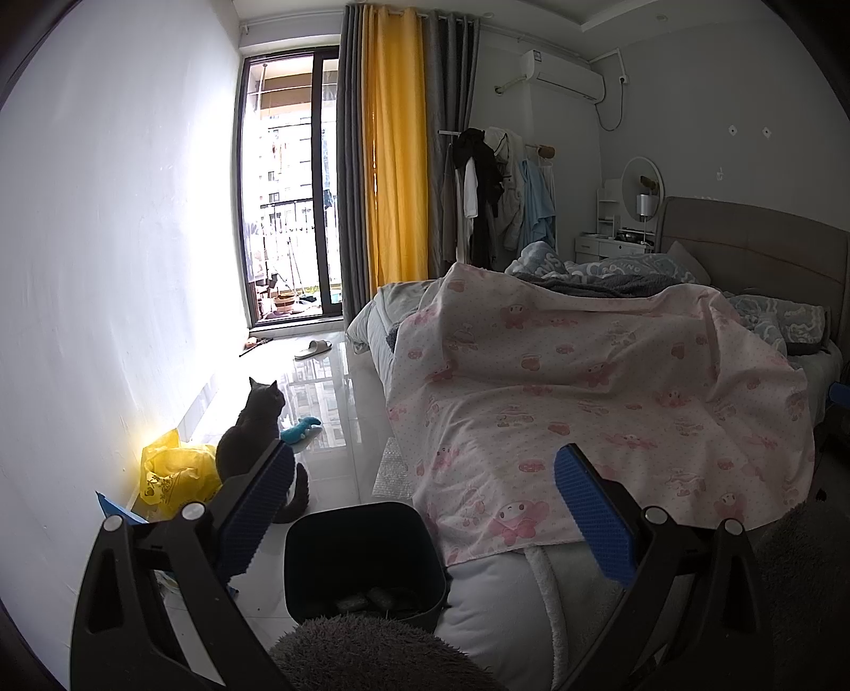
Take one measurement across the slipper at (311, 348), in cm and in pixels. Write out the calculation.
Real size ≈ 22.1 cm
Edge pixels: (295, 354), (329, 342)
Size in pixels = √((329 - 295)² + (354 - 342)²) = 36 px
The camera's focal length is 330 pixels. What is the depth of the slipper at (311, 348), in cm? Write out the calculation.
Depth = focal length · real size / size in pixels = 330 · 22.1 / 36 = 202.6 cm
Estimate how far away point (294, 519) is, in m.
0.765
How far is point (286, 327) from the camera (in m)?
2.251
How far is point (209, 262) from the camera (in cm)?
148.9
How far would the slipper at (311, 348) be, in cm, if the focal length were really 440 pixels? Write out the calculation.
Depth = focal length · real size / size in pixels = 440 · 22.1 / 36 = 270.1 cm
